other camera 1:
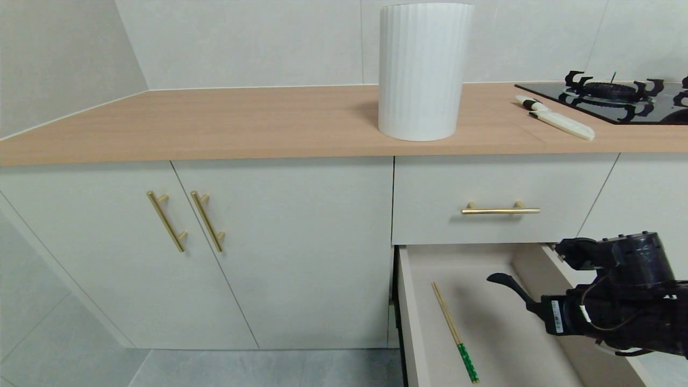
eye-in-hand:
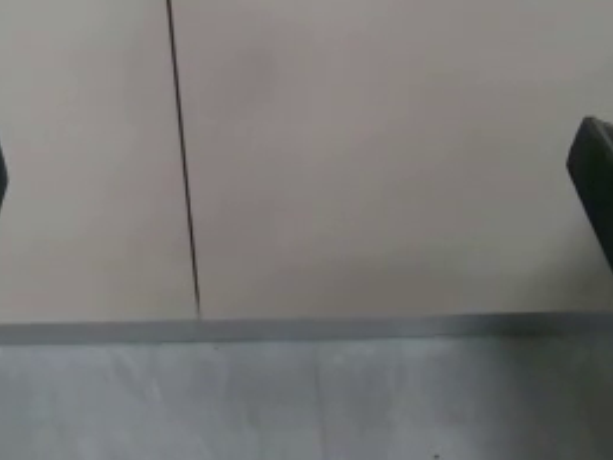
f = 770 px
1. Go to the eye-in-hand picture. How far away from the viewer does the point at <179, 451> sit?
roughly 32.2 inches
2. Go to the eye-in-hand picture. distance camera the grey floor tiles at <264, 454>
roughly 32.3 inches
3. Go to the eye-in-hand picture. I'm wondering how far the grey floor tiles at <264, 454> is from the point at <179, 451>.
roughly 3.6 inches
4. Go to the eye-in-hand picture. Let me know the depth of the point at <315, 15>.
roughly 20.8 inches
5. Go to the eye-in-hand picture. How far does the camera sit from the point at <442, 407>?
roughly 34.1 inches
